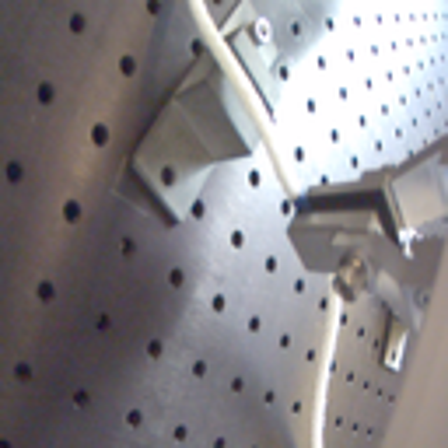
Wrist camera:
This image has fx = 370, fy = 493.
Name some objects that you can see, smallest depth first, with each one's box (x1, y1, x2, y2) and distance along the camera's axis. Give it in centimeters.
- white cable: [189, 0, 301, 200], 12.6 cm
- gray metal bracket: [133, 4, 280, 220], 14.9 cm
- gray metal bracket: [382, 312, 410, 371], 26.4 cm

